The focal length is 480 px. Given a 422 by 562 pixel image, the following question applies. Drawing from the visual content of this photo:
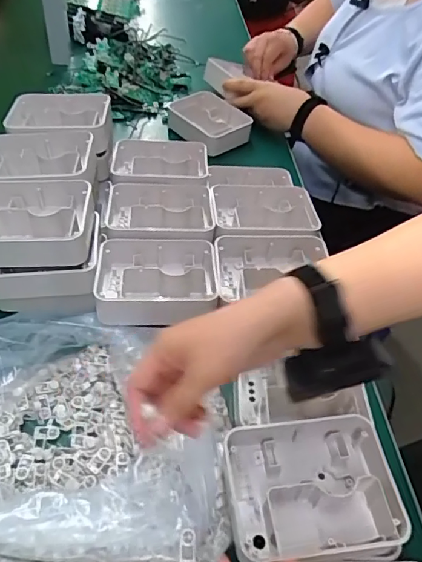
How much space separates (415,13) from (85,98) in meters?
0.491

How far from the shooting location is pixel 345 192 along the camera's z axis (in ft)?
2.922

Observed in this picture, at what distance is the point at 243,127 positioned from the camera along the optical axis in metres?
0.788

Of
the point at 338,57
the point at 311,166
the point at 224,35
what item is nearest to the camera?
the point at 338,57

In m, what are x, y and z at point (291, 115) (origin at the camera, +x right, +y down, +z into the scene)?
(0.133, -0.275, 0.798)

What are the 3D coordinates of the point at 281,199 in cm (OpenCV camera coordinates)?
(9.2, -10.8, 63.6)

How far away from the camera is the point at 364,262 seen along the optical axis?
34.3cm

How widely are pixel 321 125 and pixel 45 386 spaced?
0.573 meters

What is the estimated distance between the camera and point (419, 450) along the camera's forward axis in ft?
1.718

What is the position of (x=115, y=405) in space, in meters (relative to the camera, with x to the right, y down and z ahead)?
(-0.094, 0.122, 0.479)

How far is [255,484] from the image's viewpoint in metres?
0.423

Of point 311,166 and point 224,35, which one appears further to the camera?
point 224,35

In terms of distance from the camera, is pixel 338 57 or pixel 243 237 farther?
pixel 338 57

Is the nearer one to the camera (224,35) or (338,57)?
(338,57)

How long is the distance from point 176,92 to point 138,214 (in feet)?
1.440

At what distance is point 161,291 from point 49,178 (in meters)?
0.174

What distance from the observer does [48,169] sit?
0.559 meters

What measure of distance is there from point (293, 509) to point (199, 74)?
840 millimetres

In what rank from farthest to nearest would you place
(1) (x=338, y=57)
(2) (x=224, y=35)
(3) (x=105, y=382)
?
(2) (x=224, y=35) > (1) (x=338, y=57) > (3) (x=105, y=382)

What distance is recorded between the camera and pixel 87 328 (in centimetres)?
49.7

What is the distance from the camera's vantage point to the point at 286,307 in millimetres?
335

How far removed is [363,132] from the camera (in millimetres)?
758

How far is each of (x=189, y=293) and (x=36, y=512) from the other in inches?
10.13
